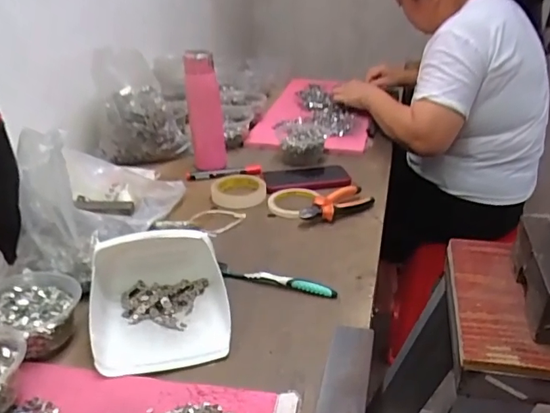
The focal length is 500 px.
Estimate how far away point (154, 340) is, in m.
0.54
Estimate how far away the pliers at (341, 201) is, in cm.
85.1
